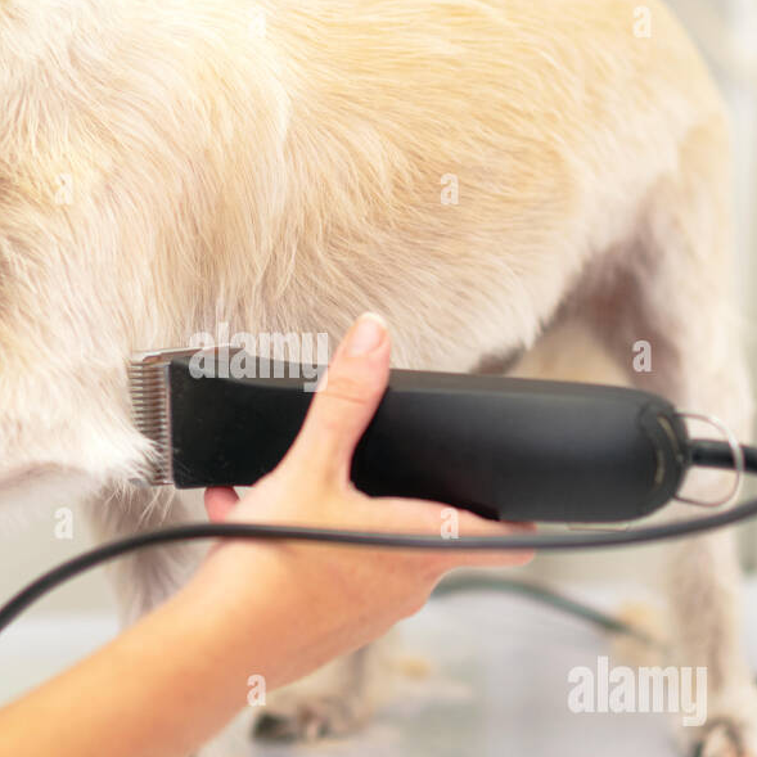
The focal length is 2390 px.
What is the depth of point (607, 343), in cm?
107.7
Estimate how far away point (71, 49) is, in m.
0.825
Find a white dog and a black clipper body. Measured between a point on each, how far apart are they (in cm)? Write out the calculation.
White dog: at (143, 201), depth ≈ 83.6 cm
Black clipper body: at (420, 435), depth ≈ 80.2 cm
Gap across the image ≈ 12.5 cm
Depth gap = 83.6 - 80.2 = 3.4 cm
Distance = √(gap across the image² + depth gap²) = √(12.5² + 3.4²) = 13.0 cm
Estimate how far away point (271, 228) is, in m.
0.878
